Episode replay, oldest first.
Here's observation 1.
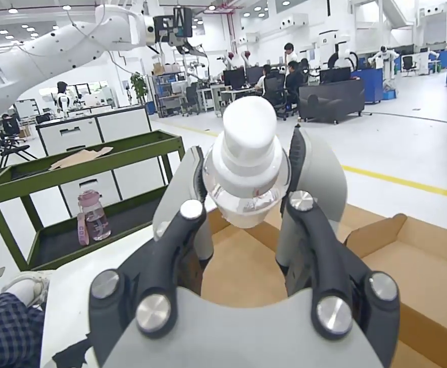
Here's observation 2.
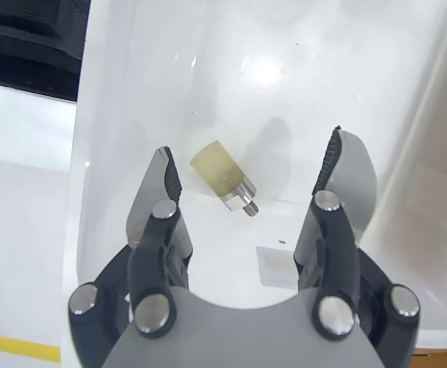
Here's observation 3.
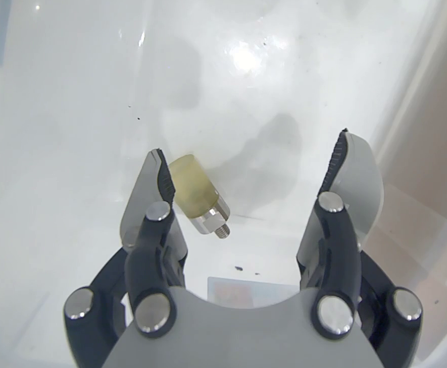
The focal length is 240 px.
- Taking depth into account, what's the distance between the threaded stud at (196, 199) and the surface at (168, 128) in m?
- 0.05m
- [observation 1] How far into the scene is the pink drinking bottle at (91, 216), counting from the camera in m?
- 1.09m
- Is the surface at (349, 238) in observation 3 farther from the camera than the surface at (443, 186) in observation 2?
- no
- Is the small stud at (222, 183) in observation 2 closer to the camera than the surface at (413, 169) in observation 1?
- yes
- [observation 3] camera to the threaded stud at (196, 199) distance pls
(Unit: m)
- 0.16m
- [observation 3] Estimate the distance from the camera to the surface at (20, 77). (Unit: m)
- 0.14m
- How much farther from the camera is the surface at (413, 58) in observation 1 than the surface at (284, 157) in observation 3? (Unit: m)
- 5.68m
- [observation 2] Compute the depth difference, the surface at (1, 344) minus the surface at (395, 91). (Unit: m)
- 0.80m
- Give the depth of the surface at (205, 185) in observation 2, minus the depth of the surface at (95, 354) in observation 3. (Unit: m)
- 0.12m
